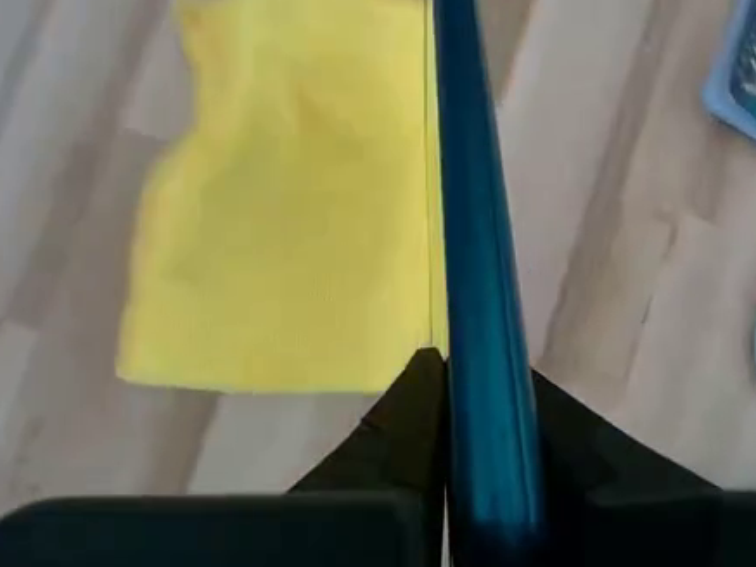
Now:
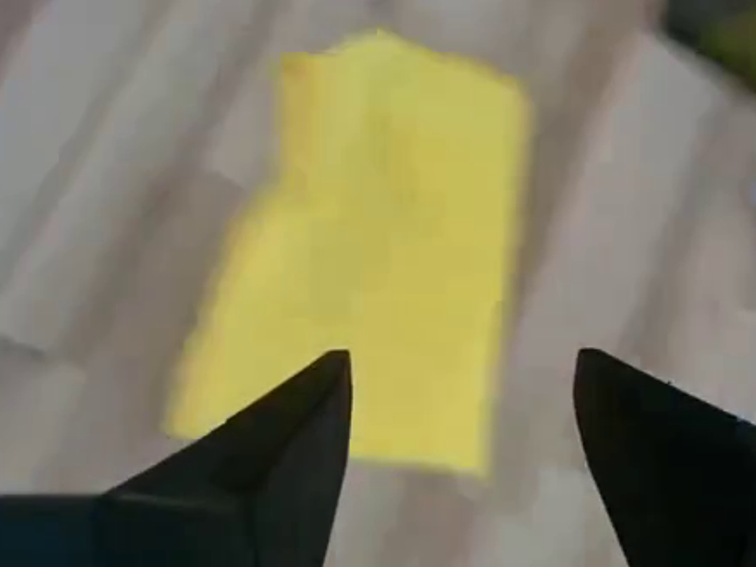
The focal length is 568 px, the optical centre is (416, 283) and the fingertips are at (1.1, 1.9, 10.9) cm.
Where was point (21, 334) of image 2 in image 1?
out of view
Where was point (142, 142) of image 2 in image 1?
[60, 106]
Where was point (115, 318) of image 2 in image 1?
[58, 278]
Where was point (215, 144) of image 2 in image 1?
[130, 101]
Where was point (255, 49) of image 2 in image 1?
[153, 0]
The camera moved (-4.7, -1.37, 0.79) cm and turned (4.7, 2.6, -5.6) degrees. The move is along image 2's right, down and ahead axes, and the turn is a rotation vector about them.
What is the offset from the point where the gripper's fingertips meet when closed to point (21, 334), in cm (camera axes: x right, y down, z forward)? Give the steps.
In image 1: out of view, so can't triangulate
Estimated depth ≈ 23.5 cm
Right of the camera ≈ -16.6 cm
Down from the camera ≈ 2.1 cm
From the fingertips = (right, down, depth) - fingertips = (-16.6, 2.1, 23.5) - (1.1, 1.9, 10.9) = (-17.7, 0.2, 12.6) cm
Would the fingertips close on that exact spot? no
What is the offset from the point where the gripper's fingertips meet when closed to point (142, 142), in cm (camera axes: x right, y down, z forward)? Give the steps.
In image 1: (60, 106)
Lens distortion: small
Corrected for the turn = (60, 106) rotated by (-4.7, -2.6, 5.6) degrees = (50, 117)
Shift in x = 50 - 142 = -92 px
Pixels from centre = 50 - 416 = -366 px
Depth = (focal length · move right - pixels from centre · move ahead) / shift = (568 · (-4.7) - (-366) · 0.79) / (-92) = (-2669.6 - (-289.14)) / (-92) = -2380.46 / (-92) = 25.9 cm
Right of the camera = (x - centre x) · depth / focal length = (142 - 416) · 25.9 / 568 = -12.5 cm
Down from the camera = (y - centre y) · depth / focal length = (142 - 283) · 25.9 / 568 = -6.4 cm
From the fingertips = (right, down, depth) - fingertips = (-12.5, -6.4, 25.9) - (1.1, 1.9, 10.9) = (-13.6, -8.3, 15.0) cm
Would the fingertips close on that exact spot? no
